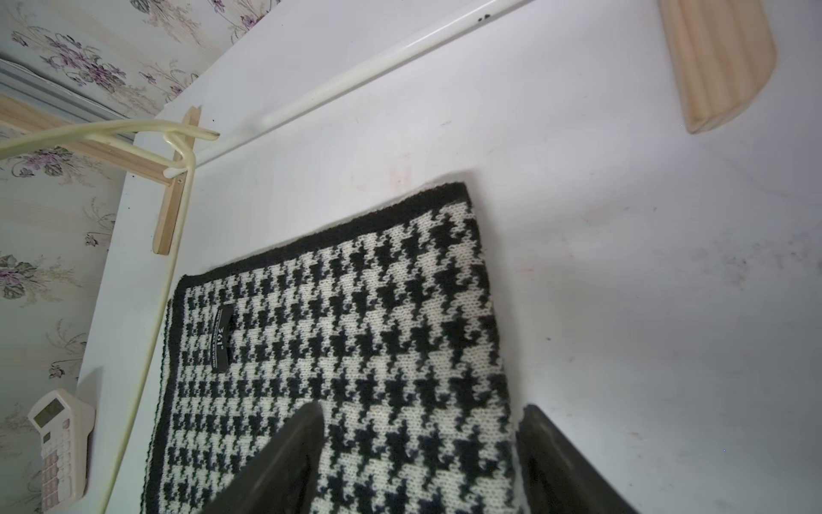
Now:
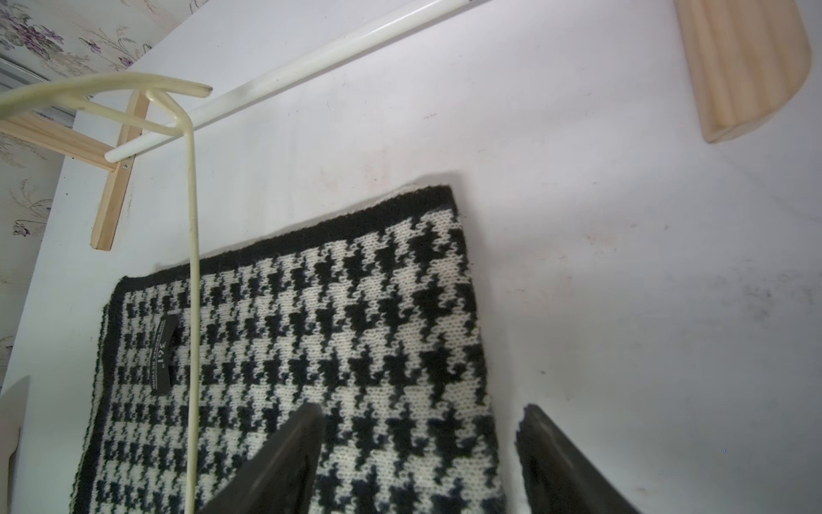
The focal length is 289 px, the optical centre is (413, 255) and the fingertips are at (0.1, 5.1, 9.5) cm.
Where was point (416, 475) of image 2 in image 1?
[440, 425]
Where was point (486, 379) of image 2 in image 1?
[498, 344]
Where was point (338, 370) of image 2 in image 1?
[371, 342]
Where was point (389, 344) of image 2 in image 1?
[415, 317]
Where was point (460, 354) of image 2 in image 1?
[475, 322]
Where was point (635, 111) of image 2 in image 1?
[626, 109]
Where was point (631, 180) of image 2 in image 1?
[623, 170]
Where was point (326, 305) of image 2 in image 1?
[360, 288]
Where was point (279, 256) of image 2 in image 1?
[319, 250]
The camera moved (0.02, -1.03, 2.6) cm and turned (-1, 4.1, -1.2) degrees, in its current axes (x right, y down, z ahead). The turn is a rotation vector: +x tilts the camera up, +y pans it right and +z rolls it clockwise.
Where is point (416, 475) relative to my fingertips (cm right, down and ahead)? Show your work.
Match in image 1: (440, 425)
Lens distortion: small
Without the rotation = (440, 425) rotated by (1, -4.1, 1.2) degrees = (416, 418)
Disparity in y = 418 - 475 = -57 px
Pixels from centre = 418 - 255 = 163 px
Depth = (focal length × move down - pixels from centre × move ahead) / disparity = (289 × (-1.03) - 163 × 2.6) / (-57) = (-297.67 - 423.8) / (-57) = -721.47 / (-57) = 12.7 cm
Right of the camera ≈ 0.1 cm
Down from the camera ≈ 9.0 cm
From the fingertips = (right, down, depth) - fingertips = (0.1, 9.0, 12.7) - (0.1, 5.1, 9.5) = (0.0, 3.9, 3.2) cm
Between the fingers? no
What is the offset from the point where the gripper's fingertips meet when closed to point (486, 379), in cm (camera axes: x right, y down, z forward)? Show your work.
Match in image 1: (498, 344)
Lens distortion: small
Without the rotation = (498, 344) rotated by (1, -4.1, 1.2) degrees = (474, 338)
Disparity in y = 338 - 379 = -41 px
Pixels from centre = 338 - 255 = 83 px
Depth = (focal length × move down - pixels from centre × move ahead) / disparity = (289 × (-1.03) - 83 × 2.6) / (-41) = (-297.67 - 215.8) / (-41) = -513.47 / (-41) = 12.5 cm
Right of the camera ≈ 3.1 cm
Down from the camera ≈ 5.0 cm
From the fingertips = (right, down, depth) - fingertips = (3.1, 5.0, 12.5) - (0.1, 5.1, 9.5) = (3.0, -0.1, 3.0) cm
Between the fingers? no
